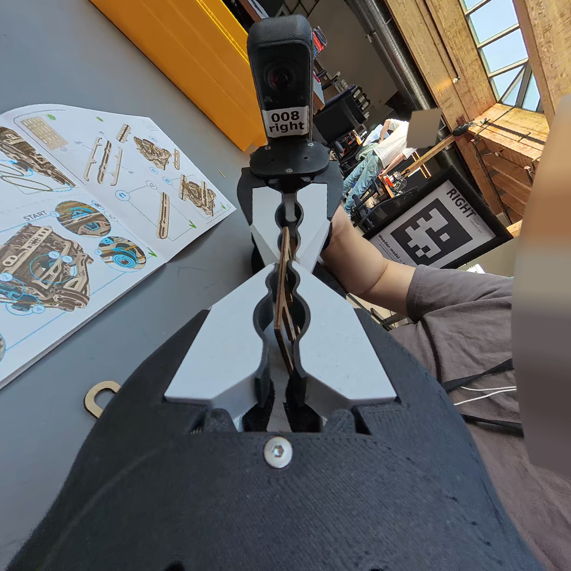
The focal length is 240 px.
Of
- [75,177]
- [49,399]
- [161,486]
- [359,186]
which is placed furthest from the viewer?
[359,186]

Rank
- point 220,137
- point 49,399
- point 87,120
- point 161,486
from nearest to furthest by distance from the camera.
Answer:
point 161,486, point 49,399, point 87,120, point 220,137

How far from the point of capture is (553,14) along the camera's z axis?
8.939 feet

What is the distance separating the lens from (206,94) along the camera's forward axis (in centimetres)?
37.1

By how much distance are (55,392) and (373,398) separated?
0.496 ft

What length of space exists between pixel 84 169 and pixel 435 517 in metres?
0.264

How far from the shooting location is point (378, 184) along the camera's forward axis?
3765 millimetres

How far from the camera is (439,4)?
4.633 m

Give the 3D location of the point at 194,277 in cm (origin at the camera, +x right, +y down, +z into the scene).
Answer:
(-8.2, -0.7, 21.6)

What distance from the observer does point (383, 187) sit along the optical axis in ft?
12.406

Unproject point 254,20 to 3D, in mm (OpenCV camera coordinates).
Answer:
(-152, -1284, 1161)

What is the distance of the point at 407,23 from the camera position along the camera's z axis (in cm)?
494.3

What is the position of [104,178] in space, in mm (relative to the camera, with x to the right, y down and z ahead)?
(-145, -86, 191)

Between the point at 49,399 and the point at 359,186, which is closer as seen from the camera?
the point at 49,399

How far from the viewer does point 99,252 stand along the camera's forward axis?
0.523 feet

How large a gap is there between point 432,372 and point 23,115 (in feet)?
1.605

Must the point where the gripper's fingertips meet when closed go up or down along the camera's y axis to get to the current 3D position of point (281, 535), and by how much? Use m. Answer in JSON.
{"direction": "down", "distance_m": 0.056}

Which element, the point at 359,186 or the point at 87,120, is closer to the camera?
the point at 87,120

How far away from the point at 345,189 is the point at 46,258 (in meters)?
4.062

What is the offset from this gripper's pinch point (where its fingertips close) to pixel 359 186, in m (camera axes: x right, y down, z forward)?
(1.082, -1.428, 3.351)

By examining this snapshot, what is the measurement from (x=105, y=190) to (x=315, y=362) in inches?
8.46

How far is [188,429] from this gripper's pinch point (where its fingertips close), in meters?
0.109

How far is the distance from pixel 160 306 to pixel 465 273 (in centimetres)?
45.6

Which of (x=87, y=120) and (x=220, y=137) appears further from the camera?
(x=220, y=137)

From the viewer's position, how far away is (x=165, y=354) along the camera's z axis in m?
0.077

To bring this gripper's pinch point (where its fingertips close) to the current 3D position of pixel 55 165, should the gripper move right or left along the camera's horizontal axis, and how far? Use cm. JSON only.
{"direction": "left", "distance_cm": 16.4}

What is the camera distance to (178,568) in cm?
3.8
